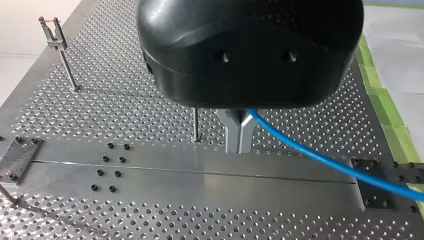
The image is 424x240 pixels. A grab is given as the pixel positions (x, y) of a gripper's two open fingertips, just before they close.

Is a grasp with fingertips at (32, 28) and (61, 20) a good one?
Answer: No

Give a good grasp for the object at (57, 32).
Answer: [[35, 34], [73, 32]]

